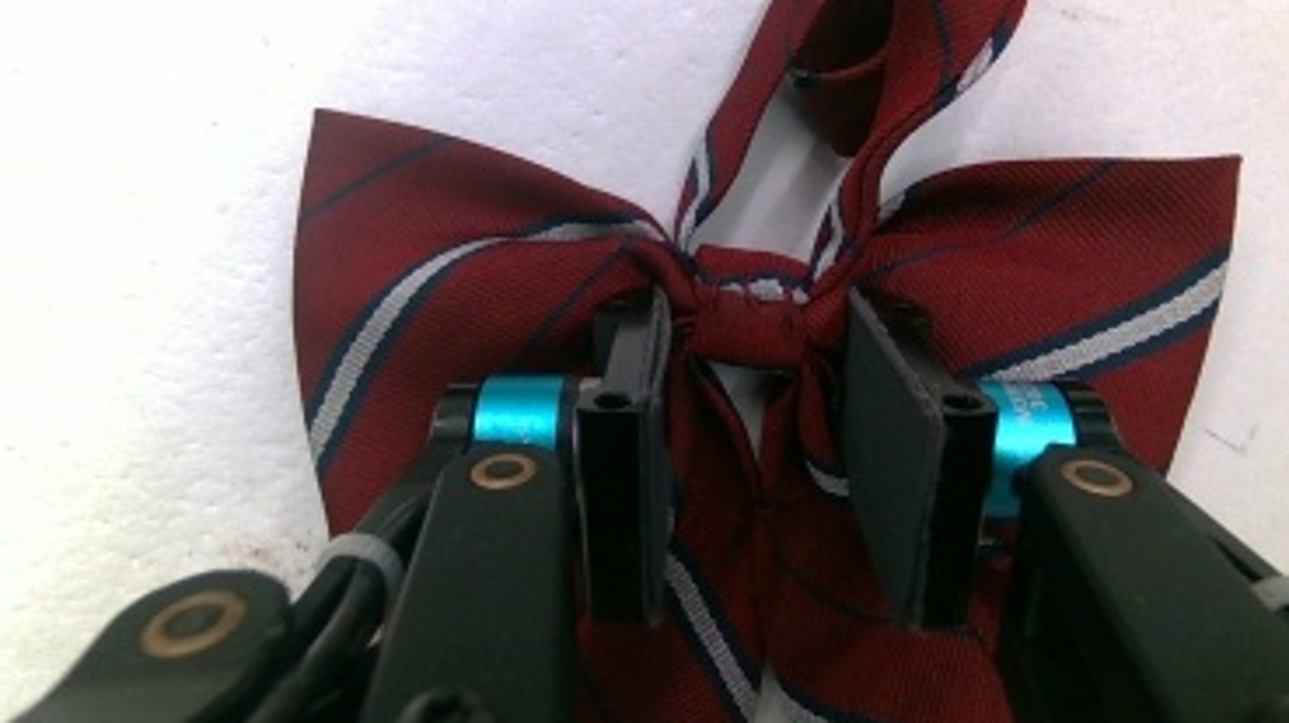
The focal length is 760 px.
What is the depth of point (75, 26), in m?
0.119
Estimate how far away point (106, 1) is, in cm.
11.9
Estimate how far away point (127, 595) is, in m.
0.113
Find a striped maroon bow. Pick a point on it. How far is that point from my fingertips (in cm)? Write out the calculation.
Where the fingertips would meet: at (751, 356), depth ≈ 11.2 cm
Striped maroon bow: at (466, 253), depth ≈ 9.4 cm
Forward = object depth - fingertip depth = 9.4 - 11.2 = -1.8 cm
Right of the fingertips ≈ -3.7 cm
Down from the fingertips ≈ -1.4 cm
Straight-line distance = √(forward² + right² + down²) = √((-1.8)² + (-3.7)² + (-1.4)²) = 4.3 cm
